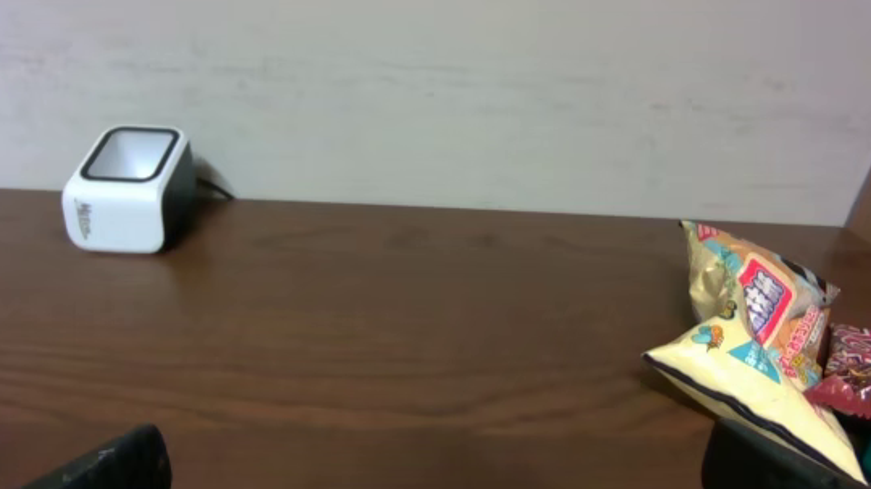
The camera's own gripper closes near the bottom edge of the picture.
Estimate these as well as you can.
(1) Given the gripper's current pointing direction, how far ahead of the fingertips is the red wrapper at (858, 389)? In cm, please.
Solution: 19.3
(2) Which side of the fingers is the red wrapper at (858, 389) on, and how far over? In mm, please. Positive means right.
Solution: 263
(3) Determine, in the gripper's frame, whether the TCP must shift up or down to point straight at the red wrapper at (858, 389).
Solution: down
